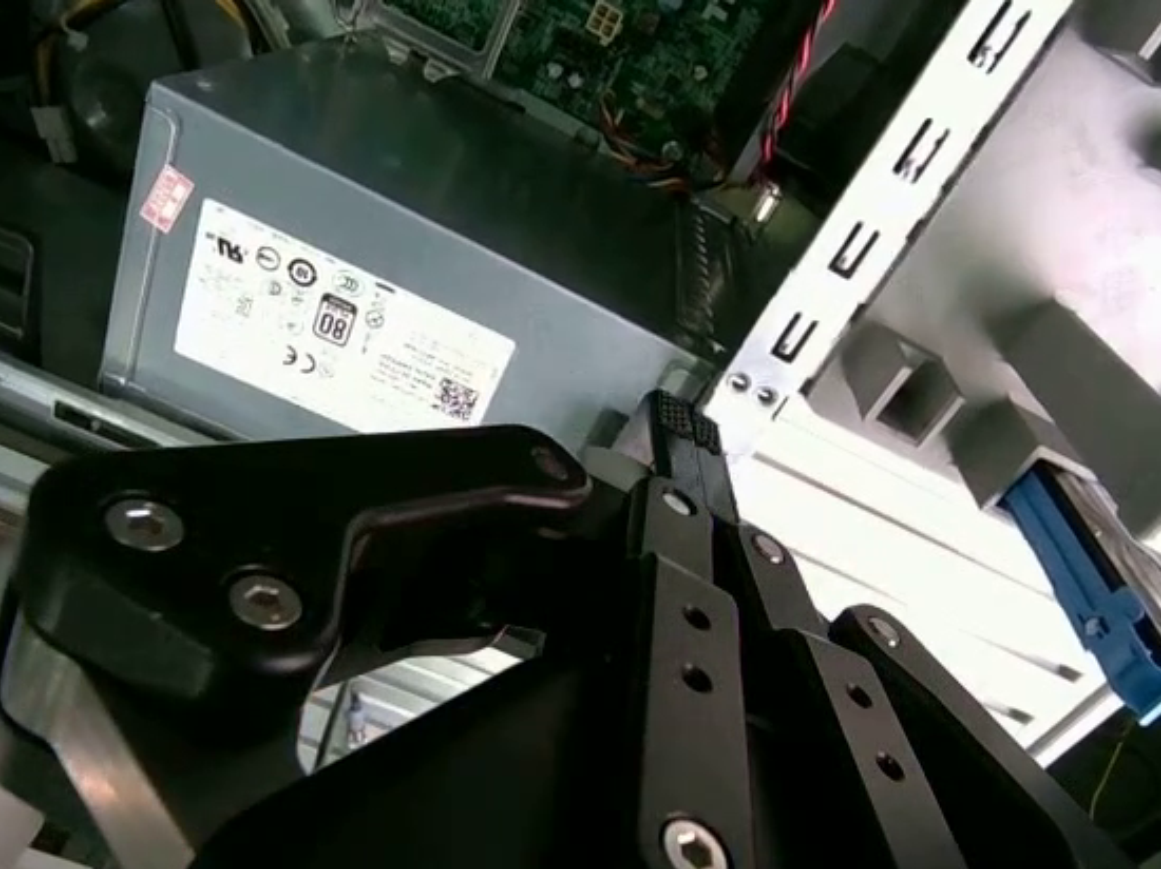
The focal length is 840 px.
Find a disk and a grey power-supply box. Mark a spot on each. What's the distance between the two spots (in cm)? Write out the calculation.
Disk: pixel (1105, 608), depth ≈ 28.2 cm
Grey power-supply box: pixel (370, 296), depth ≈ 19.9 cm
Gap in the image plane ≈ 24.1 cm
Depth gap = 28.2 - 19.9 = 8.3 cm
Distance = sqrt(gap in the image plane^2 + depth gap^2) = sqrt(24.1^2 + 8.3^2) = 25.5 cm
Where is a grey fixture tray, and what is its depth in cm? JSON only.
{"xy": [1128, 254], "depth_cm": 33.2}
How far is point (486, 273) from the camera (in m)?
0.195
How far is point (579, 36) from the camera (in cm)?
28.5
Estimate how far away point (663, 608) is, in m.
0.094
